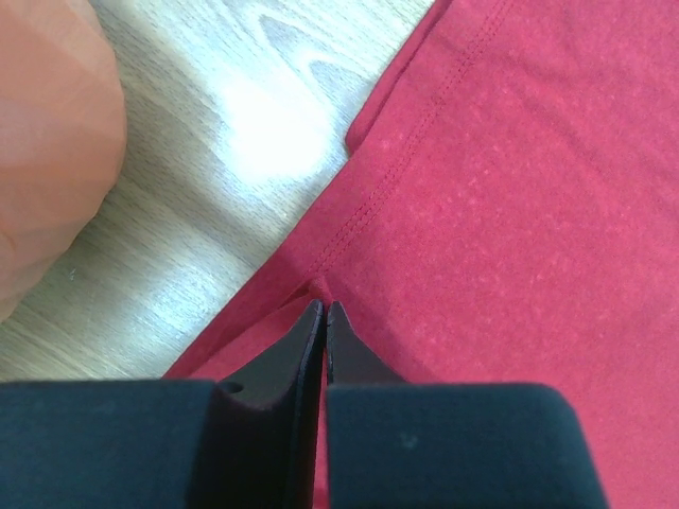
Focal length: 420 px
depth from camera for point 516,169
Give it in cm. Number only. 20.1
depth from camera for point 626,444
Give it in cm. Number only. 23.3
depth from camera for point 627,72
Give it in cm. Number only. 20.2
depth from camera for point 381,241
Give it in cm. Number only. 19.6
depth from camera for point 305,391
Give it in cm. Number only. 7.4
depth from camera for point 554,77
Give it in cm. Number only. 19.7
